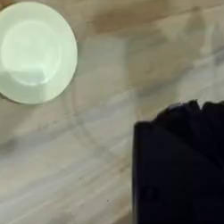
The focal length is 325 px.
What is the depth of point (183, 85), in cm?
57.6
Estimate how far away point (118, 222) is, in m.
0.49
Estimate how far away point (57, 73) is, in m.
0.40
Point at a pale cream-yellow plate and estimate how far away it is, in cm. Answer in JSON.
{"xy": [29, 53], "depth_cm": 37.0}
